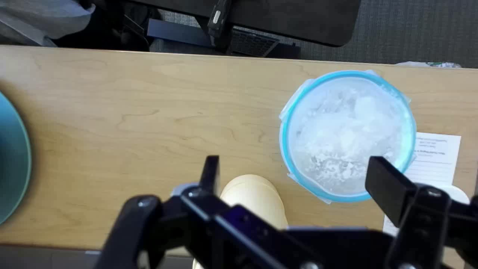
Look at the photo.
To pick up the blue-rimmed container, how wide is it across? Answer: around 0.164 metres
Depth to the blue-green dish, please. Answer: around 0.421 metres
